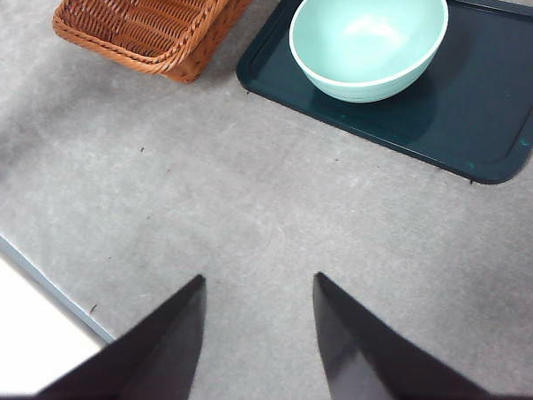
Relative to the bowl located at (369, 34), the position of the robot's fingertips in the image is lower.
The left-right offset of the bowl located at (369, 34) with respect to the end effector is 10.2 cm to the right.
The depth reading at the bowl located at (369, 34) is 36.7 cm.
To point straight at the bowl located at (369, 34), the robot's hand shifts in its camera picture up.
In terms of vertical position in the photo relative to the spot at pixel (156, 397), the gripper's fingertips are further up.
